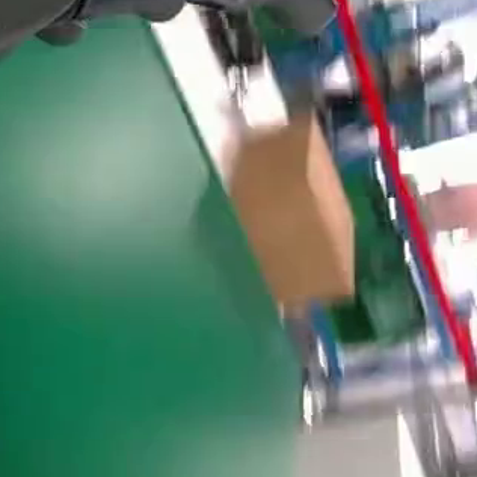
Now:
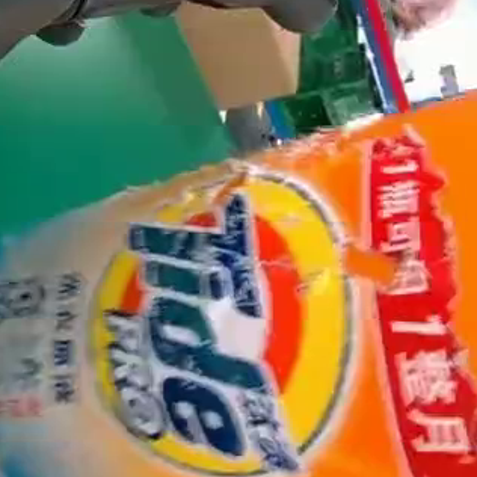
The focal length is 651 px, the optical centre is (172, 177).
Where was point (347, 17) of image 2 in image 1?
[386, 225]
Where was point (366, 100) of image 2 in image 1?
[405, 298]
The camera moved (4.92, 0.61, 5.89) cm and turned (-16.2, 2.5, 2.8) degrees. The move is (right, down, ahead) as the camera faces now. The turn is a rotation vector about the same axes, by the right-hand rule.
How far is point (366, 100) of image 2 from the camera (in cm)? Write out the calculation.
Same point in image 1: (405, 298)
Lens distortion: small
Without the rotation = (405, 298) rotated by (16.2, -2.5, -2.8) degrees = (372, 101)
Parallax in x = 372 − 366 = 6 px, too small to triangulate
Depth by eye ≈ 278.1 cm
